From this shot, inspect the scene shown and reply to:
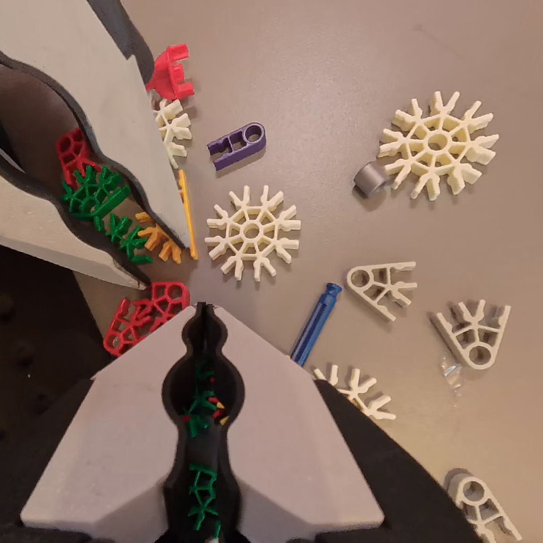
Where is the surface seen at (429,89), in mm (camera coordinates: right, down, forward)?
(56, -65, 174)

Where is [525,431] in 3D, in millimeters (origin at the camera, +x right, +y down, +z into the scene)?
(84, 57, 140)

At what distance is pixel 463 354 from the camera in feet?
0.47

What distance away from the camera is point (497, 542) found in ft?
0.43

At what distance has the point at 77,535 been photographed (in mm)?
50

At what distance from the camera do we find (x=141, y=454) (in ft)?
0.22

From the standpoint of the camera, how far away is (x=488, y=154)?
6.31 inches

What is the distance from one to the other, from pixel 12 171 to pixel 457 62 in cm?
16.5

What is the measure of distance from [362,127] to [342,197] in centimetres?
2.9

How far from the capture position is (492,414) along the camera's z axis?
14.2cm

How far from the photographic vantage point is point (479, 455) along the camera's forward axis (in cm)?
13.8

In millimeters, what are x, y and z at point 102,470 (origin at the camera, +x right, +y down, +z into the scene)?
(-32, 37, 61)

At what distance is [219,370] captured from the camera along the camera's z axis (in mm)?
101

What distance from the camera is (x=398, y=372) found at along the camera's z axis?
147mm
